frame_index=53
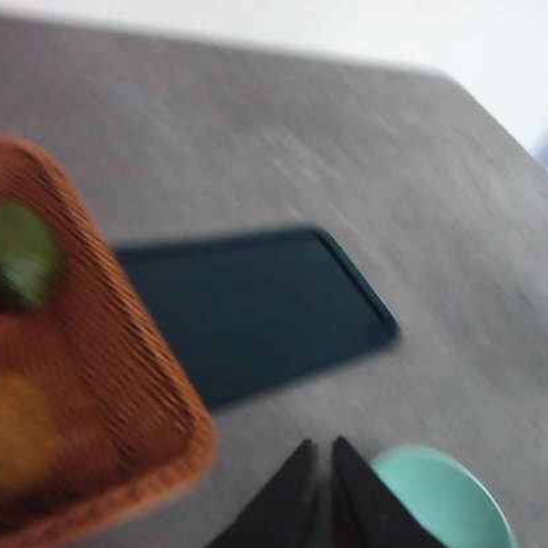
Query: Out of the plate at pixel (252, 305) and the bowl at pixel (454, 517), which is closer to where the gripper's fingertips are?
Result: the bowl
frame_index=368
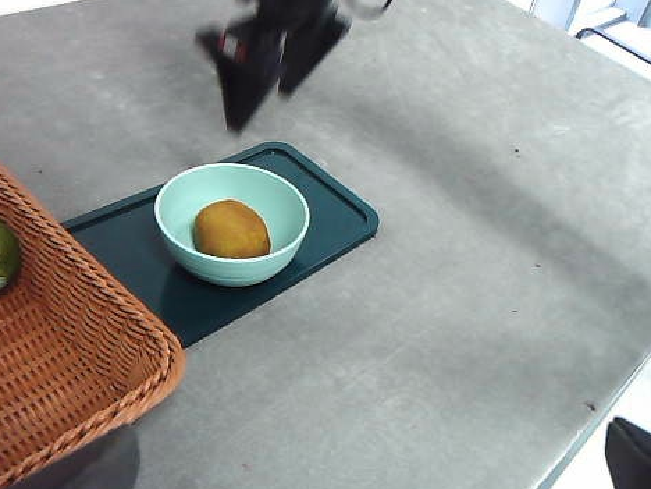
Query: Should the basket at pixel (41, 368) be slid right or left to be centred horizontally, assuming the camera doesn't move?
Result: right
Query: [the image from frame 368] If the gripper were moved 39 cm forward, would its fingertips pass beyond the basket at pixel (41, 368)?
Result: yes
